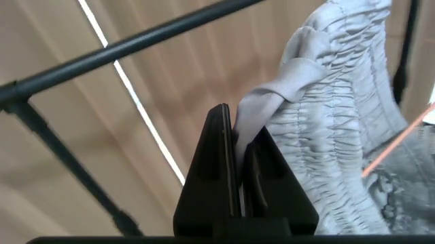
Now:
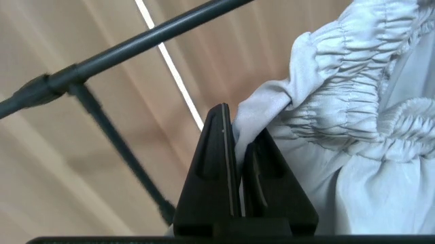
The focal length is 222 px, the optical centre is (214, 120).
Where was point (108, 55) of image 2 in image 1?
[55, 72]
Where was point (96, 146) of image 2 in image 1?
[36, 156]
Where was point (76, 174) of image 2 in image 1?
[9, 188]
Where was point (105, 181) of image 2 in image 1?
[46, 193]
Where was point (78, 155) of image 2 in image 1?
[12, 167]
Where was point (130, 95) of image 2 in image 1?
[76, 102]
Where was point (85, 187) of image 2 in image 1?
[22, 201]
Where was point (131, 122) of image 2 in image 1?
[77, 129]
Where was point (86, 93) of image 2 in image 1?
[29, 111]
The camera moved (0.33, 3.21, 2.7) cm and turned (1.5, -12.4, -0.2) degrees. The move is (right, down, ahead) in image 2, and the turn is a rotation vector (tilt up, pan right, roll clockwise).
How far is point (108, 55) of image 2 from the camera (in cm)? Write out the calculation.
In image 1: (55, 72)
Lens distortion: small
Corrected for the turn = (55, 72) rotated by (-1.5, 12.4, 0.2) degrees = (119, 83)
Shift in y = 83 - 55 = 28 px
Pixels from centre = 83 - 120 = -37 px
Depth = (focal length × move down - pixels from centre × move ahead) / shift = (222 × 3.21 - (-37) × 2.7) / 28 = (712.62 - (-99.9)) / 28 = 812.52 / 28 = 29.0 cm
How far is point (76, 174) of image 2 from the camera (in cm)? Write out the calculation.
In image 1: (9, 188)
Lens distortion: small
Corrected for the turn = (9, 188) rotated by (-1.5, 12.4, 0.2) degrees = (83, 183)
Shift in y = 183 - 174 = 9 px, too small to triangulate
Depth ≈ 58.0 cm
